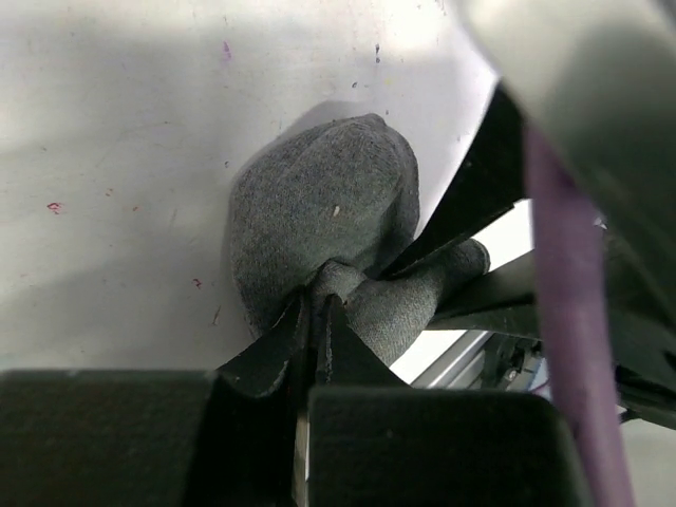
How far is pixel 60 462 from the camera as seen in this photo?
0.029 metres

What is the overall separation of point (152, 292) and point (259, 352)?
0.043m

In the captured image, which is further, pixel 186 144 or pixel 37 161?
pixel 186 144

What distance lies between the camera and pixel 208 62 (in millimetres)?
108

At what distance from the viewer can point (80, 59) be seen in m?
0.088

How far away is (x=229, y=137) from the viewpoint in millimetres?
118

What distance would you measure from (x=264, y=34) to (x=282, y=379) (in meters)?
0.096

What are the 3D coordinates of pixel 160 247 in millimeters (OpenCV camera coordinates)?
(-48, -2, 113)

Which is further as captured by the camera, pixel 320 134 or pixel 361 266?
pixel 361 266

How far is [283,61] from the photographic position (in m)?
0.124

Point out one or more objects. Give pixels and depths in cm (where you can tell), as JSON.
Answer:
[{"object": "cable", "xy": [565, 264]}, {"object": "socks", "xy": [322, 206], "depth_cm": 12.4}]

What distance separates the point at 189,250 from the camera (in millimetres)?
119

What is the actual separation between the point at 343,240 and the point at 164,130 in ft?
0.205

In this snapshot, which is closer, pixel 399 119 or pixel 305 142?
pixel 305 142

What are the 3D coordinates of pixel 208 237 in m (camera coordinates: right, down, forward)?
(-0.038, -0.006, 0.122)

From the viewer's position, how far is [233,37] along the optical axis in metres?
0.111

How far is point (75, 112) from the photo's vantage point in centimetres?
9.0
